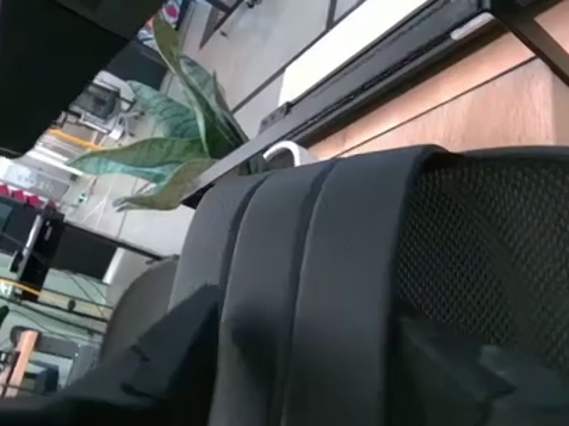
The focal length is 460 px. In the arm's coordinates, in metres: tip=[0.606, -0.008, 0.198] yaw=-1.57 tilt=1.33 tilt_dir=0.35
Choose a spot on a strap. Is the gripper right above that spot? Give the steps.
Strap: at (355, 272)
Spot straight below the gripper: (286, 299)
Error right in the picture ≈ 0.024 m
Error up in the picture ≈ -0.010 m (as if seen from straight overhead; perspective puts the point's pixel above the landing spot)
Picture right, in the arm's axes = (cos(yaw), sin(yaw)) = (cos(-1.57), sin(-1.57)) = (0.001, -1.000)
Picture up, in the arm's axes = (-sin(yaw), cos(yaw)) = (1.000, 0.001)
Move = error right × picture right + error up × picture up = 0.024 × (0.001, -1.000) + (-0.010) × (1.000, 0.001) = (-0.010, -0.024) m
New position = tip + move = (0.606, -0.008) + (-0.010, -0.024) = (0.596, -0.032) m
Distance to move = √((-0.010)² + (-0.024)²) = 0.026 m
Lined up (within 0.02 m)? 0.026 ≥ 0.02, so no
